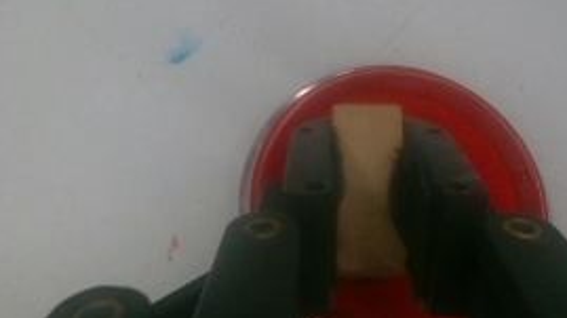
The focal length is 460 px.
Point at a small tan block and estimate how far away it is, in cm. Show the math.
Location: (367, 186)
Edges: (367, 103), (370, 276)
Size in the image = sqrt((370 - 367)^2 + (276 - 103)^2) = 173 px
Real size: about 3.7 cm
Depth = focal length * real size / size in the image = 460 * 3.7 / 173 = 9.8 cm
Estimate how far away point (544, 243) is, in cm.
6.9
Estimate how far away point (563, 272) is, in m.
0.063
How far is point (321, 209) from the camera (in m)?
0.078
